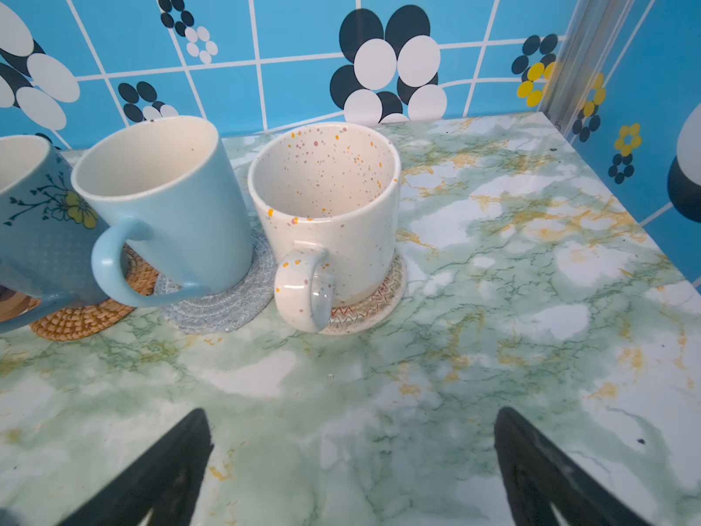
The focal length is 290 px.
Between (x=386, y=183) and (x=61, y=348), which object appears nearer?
(x=386, y=183)

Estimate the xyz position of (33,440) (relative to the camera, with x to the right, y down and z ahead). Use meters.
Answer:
(-0.201, 0.105, 0.191)

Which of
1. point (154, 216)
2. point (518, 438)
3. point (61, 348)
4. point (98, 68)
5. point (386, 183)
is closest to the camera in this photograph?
point (518, 438)

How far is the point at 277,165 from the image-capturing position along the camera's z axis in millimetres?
194

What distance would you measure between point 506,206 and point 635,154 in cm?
17.7

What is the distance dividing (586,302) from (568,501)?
0.203m

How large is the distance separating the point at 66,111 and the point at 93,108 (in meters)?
0.041

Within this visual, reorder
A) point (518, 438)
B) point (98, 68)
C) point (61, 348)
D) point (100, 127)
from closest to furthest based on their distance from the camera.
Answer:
point (518, 438) → point (61, 348) → point (98, 68) → point (100, 127)

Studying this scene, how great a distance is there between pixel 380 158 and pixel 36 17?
1.527 feet

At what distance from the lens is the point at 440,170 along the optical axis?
322 millimetres

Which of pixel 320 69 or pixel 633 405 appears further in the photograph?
pixel 320 69

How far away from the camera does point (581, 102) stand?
380 millimetres

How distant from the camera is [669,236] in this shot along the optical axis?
28.9cm

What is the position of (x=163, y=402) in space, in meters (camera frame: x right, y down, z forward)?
(-0.124, 0.087, 0.198)

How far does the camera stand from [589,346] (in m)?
0.199

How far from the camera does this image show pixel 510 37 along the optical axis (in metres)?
0.357

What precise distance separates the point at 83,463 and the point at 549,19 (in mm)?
580

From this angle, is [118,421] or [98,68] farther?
[98,68]

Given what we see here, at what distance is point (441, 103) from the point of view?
1.356ft

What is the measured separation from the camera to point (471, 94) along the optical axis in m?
0.404

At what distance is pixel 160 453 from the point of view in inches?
2.86

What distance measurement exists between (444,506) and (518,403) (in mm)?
71

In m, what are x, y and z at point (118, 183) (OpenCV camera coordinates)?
(-0.153, -0.050, 0.193)
